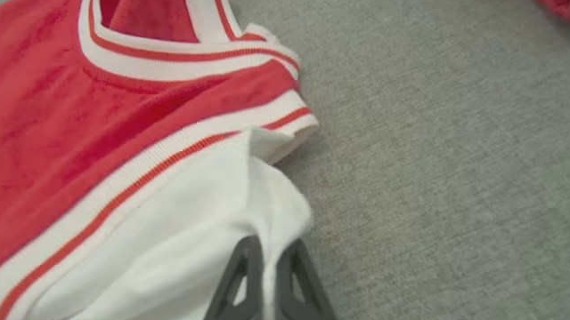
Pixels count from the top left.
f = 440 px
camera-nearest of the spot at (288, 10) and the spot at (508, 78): The spot at (508, 78)
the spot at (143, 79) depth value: 18.0 centimeters
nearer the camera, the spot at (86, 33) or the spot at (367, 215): The spot at (367, 215)
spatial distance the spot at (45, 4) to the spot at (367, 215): 20.6 centimeters
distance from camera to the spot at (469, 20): 18.8 centimeters
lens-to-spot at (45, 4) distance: 23.4 centimeters
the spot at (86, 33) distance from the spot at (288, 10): 10.1 centimeters
